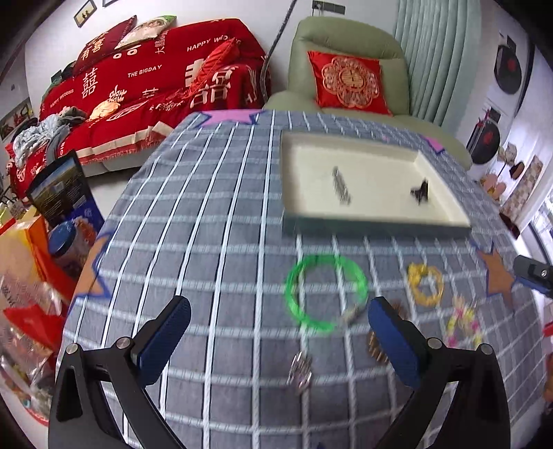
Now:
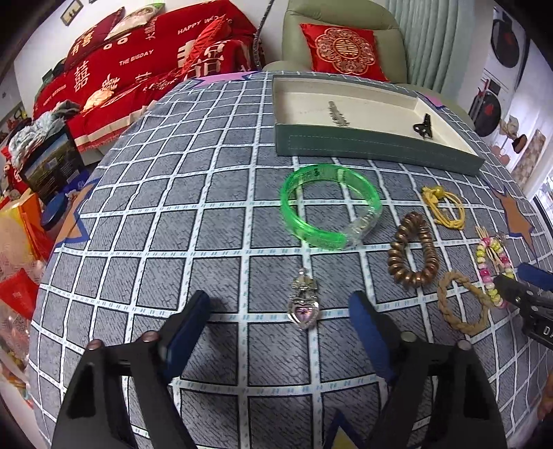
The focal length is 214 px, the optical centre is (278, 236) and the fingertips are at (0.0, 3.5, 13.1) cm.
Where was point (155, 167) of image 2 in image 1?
[170, 232]
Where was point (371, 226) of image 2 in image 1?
[357, 312]
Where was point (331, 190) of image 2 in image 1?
[327, 276]
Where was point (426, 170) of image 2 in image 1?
[416, 242]
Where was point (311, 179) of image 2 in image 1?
[312, 266]
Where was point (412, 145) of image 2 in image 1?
[405, 227]
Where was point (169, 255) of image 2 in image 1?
[194, 329]
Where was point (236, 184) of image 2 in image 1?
[247, 266]
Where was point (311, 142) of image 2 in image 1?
[314, 226]
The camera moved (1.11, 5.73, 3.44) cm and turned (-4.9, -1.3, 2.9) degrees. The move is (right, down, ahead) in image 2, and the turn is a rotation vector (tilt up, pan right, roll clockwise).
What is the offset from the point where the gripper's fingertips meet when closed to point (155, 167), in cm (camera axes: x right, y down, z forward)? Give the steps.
In image 1: (170, 232)
Lens distortion: too large to triangulate
Depth by eye ~ 19.4 cm
Right of the camera ~ -13.3 cm
Down from the camera ~ -7.4 cm
Offset = (right, down, depth) - fingertips = (-13.3, -7.4, 19.4) - (0.0, 3.5, 13.1) = (-13.3, -10.9, 6.3) cm
Between the fingers? no
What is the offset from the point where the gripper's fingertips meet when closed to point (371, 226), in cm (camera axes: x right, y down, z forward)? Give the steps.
In image 1: (357, 312)
Lens distortion: too large to triangulate
Depth by eye ~ 14.2 cm
Right of the camera ~ 6.6 cm
Down from the camera ~ -0.7 cm
Offset = (right, down, depth) - fingertips = (6.6, -0.7, 14.2) - (0.0, 3.5, 13.1) = (6.6, -4.2, 1.1) cm
Between the fingers? no
